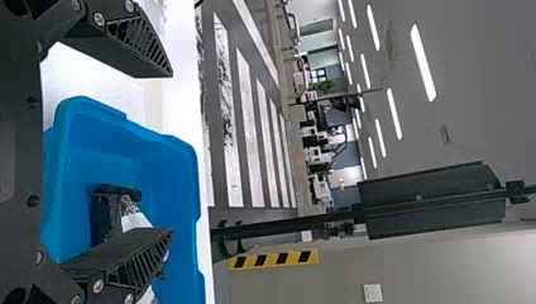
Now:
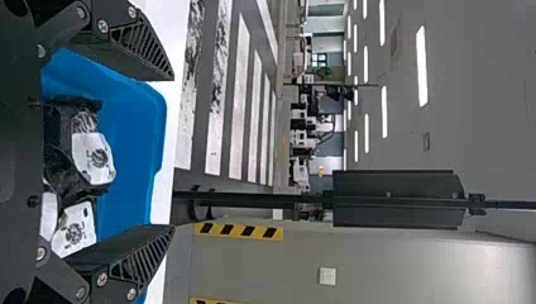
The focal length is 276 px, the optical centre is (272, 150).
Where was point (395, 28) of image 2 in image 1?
[387, 31]
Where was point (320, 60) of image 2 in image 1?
[319, 75]
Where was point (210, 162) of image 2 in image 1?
[232, 195]
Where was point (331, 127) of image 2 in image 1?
[344, 138]
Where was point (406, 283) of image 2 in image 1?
[458, 287]
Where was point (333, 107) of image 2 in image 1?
[341, 118]
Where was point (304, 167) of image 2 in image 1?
[324, 183]
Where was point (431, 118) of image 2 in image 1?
[445, 110]
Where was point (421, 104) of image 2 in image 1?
[430, 99]
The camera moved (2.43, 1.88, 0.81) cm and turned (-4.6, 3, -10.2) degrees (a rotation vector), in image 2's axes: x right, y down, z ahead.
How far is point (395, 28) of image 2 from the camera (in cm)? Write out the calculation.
Same point in image 1: (387, 31)
Lens distortion: small
With the camera's turn undone = (387, 31) rotated by (4.6, -3, 10.2) degrees = (395, 29)
Disparity in y = 29 - 28 = 1 px, too small to triangulate
Depth by eye ≈ 584.8 cm
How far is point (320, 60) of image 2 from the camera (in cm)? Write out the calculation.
Same point in image 1: (319, 75)
Lens distortion: small
With the camera's turn undone = (319, 75) rotated by (4.6, -3, 10.2) degrees = (320, 60)
Disparity in x = 320 - 320 = 0 px, too small to triangulate
Depth by eye ≈ 849.0 cm
